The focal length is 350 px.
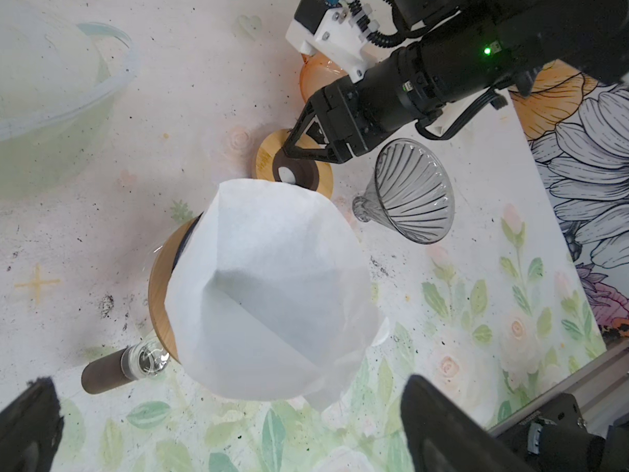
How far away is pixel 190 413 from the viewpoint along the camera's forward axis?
31.6 centimetres

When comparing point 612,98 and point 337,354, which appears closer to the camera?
point 337,354

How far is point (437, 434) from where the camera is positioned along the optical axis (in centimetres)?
9.5

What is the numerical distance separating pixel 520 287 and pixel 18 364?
25.59 inches

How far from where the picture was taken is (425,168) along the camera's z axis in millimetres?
439

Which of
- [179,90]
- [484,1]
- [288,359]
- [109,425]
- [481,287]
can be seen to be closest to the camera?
[288,359]

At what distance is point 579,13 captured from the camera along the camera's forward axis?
21.8 centimetres

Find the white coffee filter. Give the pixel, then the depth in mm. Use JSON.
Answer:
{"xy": [275, 298], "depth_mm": 224}

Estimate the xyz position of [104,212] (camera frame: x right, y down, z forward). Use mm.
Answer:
(-197, -20, 295)

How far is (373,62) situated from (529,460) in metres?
0.496

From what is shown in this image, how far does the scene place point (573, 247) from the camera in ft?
2.574

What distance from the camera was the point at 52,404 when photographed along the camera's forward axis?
0.082 m

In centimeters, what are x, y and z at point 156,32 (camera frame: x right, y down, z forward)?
(-17.8, -21.7, 35.2)

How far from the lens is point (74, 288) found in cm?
27.2

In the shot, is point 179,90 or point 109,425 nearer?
point 109,425

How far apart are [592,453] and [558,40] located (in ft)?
1.479

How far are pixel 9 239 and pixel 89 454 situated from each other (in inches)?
6.97

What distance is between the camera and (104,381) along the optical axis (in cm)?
22.4
